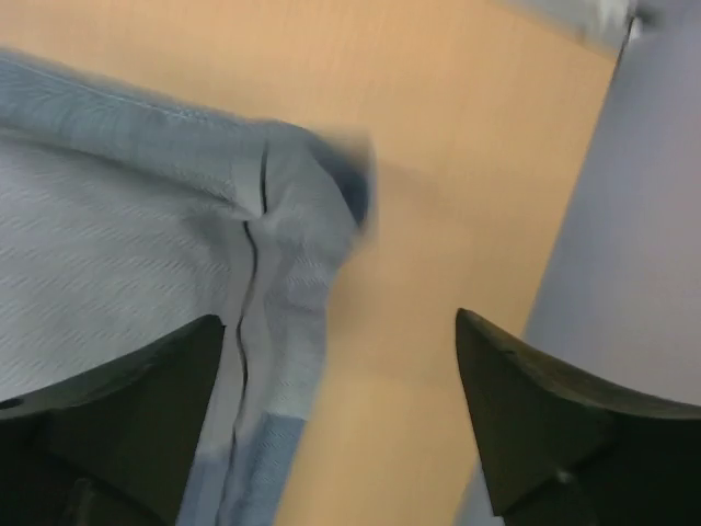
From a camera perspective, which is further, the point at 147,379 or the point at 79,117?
the point at 79,117

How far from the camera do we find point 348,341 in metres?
0.29

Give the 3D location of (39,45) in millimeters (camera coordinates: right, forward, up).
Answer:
(-159, 218, 112)

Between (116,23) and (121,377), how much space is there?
21.4cm

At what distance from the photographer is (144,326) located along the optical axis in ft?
0.77

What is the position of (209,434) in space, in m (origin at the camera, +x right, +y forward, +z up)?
(-0.086, 0.258, -0.101)

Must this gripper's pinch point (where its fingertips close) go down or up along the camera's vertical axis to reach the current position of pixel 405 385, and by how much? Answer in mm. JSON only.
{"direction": "down", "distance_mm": 64}

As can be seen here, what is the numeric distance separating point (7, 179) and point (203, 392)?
0.17 m

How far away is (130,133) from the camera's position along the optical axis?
0.747 ft

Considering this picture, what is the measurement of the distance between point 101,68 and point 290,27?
10.4 cm

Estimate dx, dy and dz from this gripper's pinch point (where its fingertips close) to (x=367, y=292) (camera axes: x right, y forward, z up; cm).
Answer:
(1.5, 13.4, 0.2)

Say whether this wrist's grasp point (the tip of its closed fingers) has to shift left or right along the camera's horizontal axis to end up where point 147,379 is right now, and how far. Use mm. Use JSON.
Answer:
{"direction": "left", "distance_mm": 40}

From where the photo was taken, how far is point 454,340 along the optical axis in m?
0.30

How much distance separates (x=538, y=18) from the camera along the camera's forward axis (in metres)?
0.28

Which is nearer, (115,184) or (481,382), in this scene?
(481,382)

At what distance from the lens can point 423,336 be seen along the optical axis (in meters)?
0.30

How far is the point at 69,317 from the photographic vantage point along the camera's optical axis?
0.22 meters

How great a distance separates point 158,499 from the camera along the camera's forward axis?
100 millimetres

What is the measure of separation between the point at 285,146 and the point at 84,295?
13.4 centimetres

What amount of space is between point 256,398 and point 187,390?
156 mm

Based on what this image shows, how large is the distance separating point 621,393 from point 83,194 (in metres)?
0.24

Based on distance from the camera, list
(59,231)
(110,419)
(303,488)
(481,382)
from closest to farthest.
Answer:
(110,419), (481,382), (59,231), (303,488)

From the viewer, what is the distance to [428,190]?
28.1cm

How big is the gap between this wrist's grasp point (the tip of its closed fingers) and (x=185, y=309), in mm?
125

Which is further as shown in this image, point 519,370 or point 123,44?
point 123,44

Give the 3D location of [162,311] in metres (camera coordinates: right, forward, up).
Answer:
(-0.104, 0.235, -0.025)

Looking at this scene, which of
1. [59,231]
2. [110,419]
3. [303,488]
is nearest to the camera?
[110,419]
